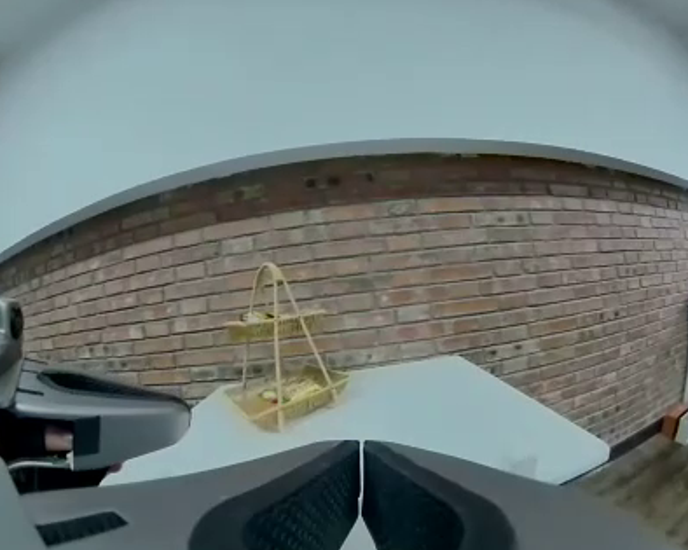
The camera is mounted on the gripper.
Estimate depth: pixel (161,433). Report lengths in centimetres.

Somewhere near 11.7 cm.

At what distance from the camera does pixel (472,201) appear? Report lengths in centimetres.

85.0 cm or so.

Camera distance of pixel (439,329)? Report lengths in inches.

It's roughly 32.3 in from the lens.

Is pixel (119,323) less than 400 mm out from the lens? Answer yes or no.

no

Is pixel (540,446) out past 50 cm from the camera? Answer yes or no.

no

